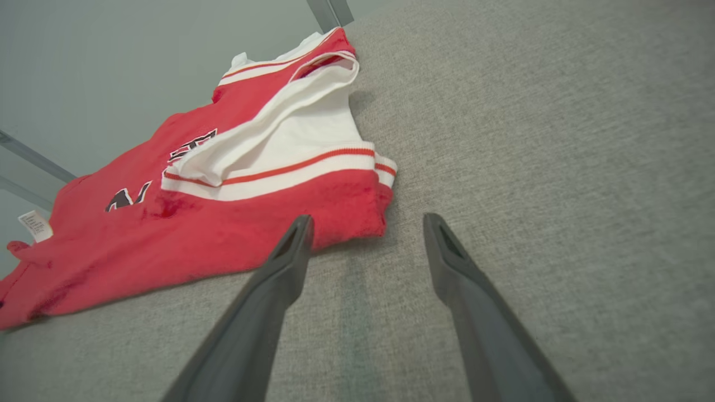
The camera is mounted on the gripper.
depth from camera for the spot at (521, 47)
(Unit: centimetres) Tell me briefly. Somewhere near 15.0 centimeters.
From the camera's point of view, is the spot at (86, 330) or the spot at (400, 147) farther away? Answer in a sentence. That would be the spot at (86, 330).
What's the distance from my viewpoint to the spot at (365, 105) (centimetres)? Answer in a sentence. The camera is 17.9 centimeters from the spot at (365, 105).
Estimate depth: the spot at (559, 97). (Unit: centimetres) Tell me briefly. 12.3 centimeters or so.
How far do you reckon the spot at (365, 105) is from the spot at (86, 330) (centimetres)? Tell me briefly. Roughly 24.8 centimeters in a straight line.
If you measured straight from the spot at (400, 147) to the spot at (442, 272) with a ruler, what would you get (centimetres)? Tell me briefly. Estimated: 8.0 centimeters.
Taking the spot at (442, 272) as the reference, how far behind it is the spot at (51, 151) in depth (centimetres)? Answer in a sentence. The spot at (51, 151) is 66.7 centimeters farther back.
What is the true 3D distance from the spot at (559, 97) to the spot at (521, 47) (centimetres)? Tell me briefly. Best guess: 4.7 centimeters.
